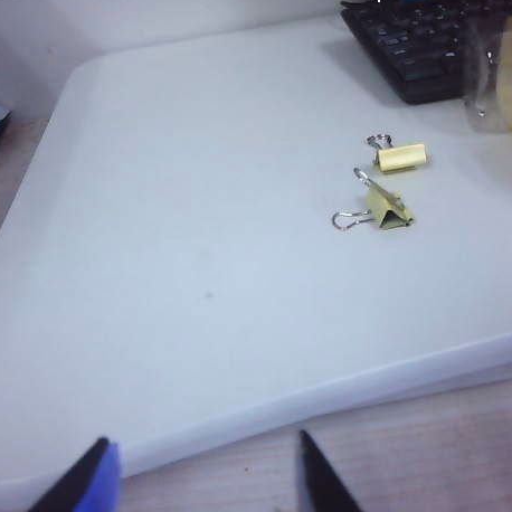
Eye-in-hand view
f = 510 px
[request] Is the target, the yellow binder clip @ (392, 159), left or right of where the fingers are?
[reply] right
[request] right shift needed to reach the black keyboard @ (413, 34)? (Y/N)
[reply] Y
[request] How far is the yellow binder clip @ (392, 159) beyond where the jaws currently end, along the gripper axis?
[reply] 20.7 cm
[request] By how much should the gripper move forward to bring its tips level with the black keyboard @ (413, 34)?
[reply] 34.0 cm
